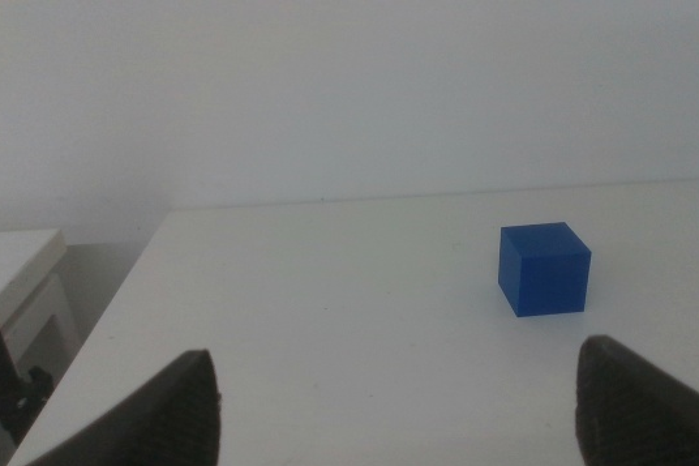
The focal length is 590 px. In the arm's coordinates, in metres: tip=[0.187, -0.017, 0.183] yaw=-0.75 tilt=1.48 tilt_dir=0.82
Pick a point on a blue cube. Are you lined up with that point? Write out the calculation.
Blue cube: pixel (544, 253)
Where the gripper would land if it went straight down: below the image
Gap right in the image ≈ 0.111 m
Gap up in the image ≈ 0.280 m
Image right, in the arm's axes = (cos(yaw), sin(yaw)) = (cos(-0.75), sin(-0.75)) = (0.732, -0.682)
Image up, in the arm's axes = (-sin(yaw), cos(yaw)) = (0.682, 0.732)
Move = gap right × image right + gap up × image up = 0.111 × (0.732, -0.682) + 0.280 × (0.682, 0.732) = (0.272, 0.129) m
Target = tip + move = (0.187, -0.017) + (0.272, 0.129) = (0.459, 0.112) m
Distance to move = √(0.272² + 0.129²) = 0.301 m
Lined up (within 0.02 m)? 0.301 ≥ 0.02, so no
